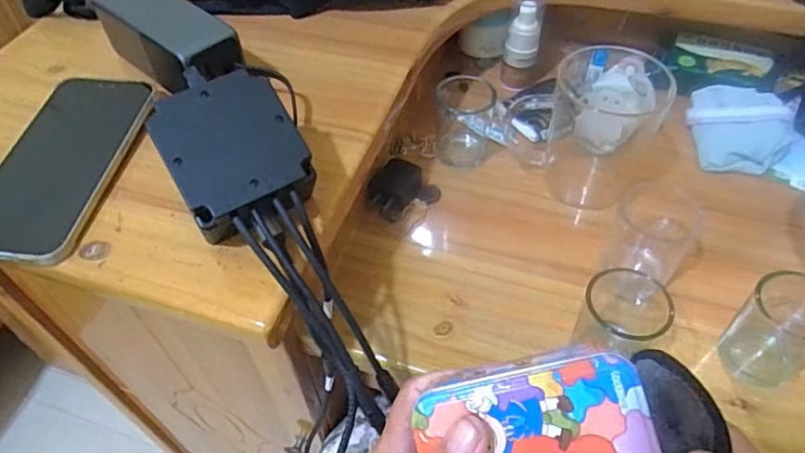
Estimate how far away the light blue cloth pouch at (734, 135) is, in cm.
52.4
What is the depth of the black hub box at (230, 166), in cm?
34.9
